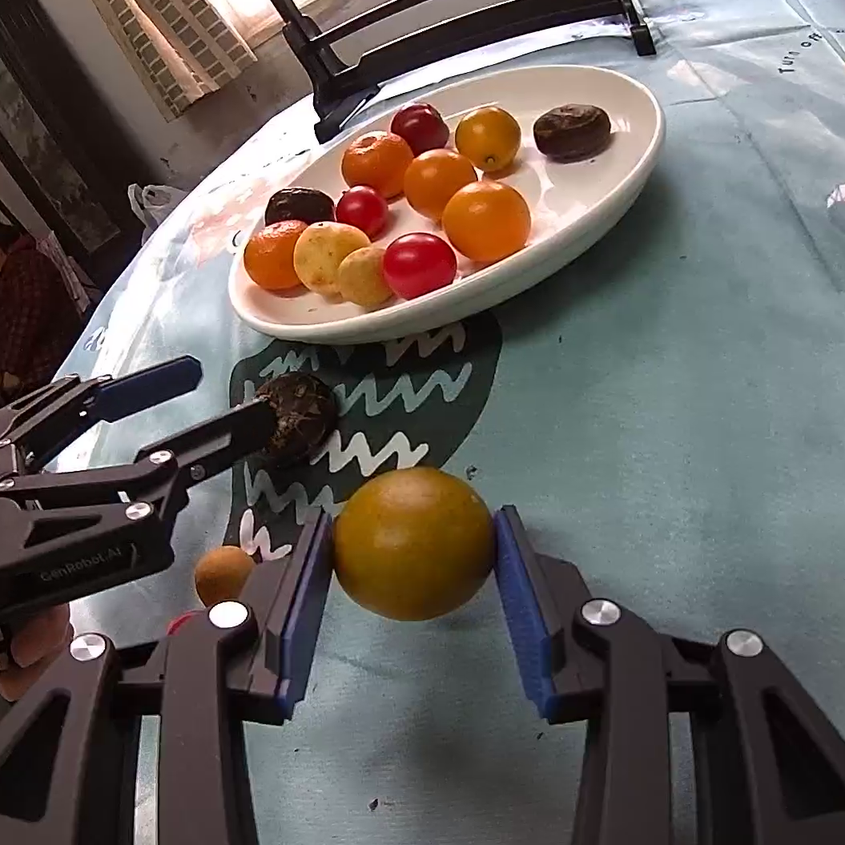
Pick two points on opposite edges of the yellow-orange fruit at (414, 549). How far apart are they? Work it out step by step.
Real span ~ 3.8 cm
Edge pixels: (414, 467), (414, 621)
Span in pixels = 621 - 467 = 154 px
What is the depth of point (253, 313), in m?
0.230
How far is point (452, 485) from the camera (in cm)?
11.8
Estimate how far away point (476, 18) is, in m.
0.390
